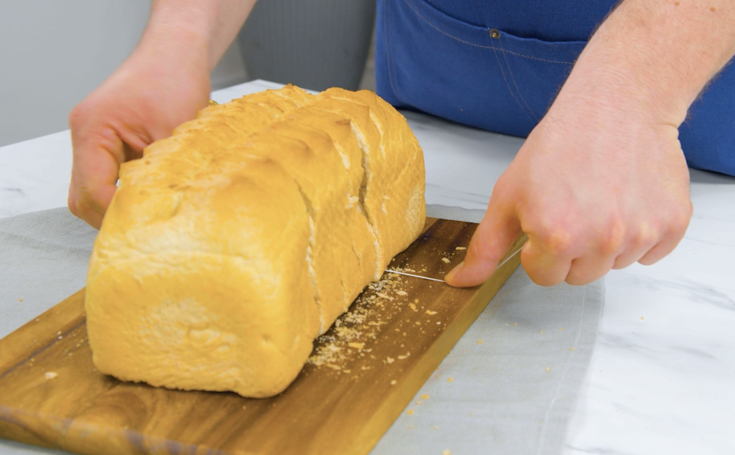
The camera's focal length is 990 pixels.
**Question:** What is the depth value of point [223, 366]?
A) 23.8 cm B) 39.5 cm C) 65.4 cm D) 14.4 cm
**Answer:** C

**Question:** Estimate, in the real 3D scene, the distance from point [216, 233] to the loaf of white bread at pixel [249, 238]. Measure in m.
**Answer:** 0.021 m.

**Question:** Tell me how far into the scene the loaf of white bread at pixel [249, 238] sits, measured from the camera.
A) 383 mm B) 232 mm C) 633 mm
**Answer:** C

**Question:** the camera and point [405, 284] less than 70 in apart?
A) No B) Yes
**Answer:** B

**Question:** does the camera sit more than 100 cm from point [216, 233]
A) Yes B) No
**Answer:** B

